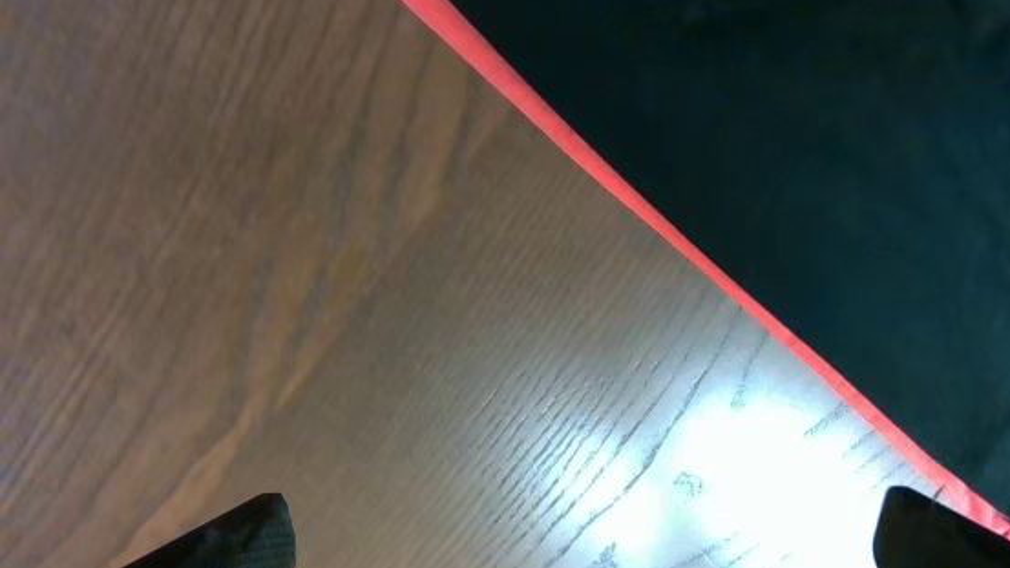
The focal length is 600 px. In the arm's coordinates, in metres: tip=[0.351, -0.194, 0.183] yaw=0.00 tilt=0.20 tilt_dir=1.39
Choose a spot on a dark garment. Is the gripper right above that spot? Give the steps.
Dark garment: at (899, 148)
Where the gripper would land: (566, 303)
Offset right in the image ≈ 0.148 m
Offset up in the image ≈ 0.072 m
Image right, in the arm's axes = (cos(yaw), sin(yaw)) = (cos(0.00), sin(0.00)) = (1.000, 0.000)
Image up, in the arm's axes = (-sin(yaw), cos(yaw)) = (0.000, 1.000)
Move = offset right × image right + offset up × image up = 0.148 × (1.000, 0.000) + 0.072 × (0.000, 1.000) = (0.148, 0.072) m
Goal = tip + move = (0.351, -0.194) + (0.148, 0.072) = (0.499, -0.122) m
Distance to move = √(0.148² + 0.072²) = 0.165 m
Lined up (within 0.02 m)? 0.165 ≥ 0.02, so no
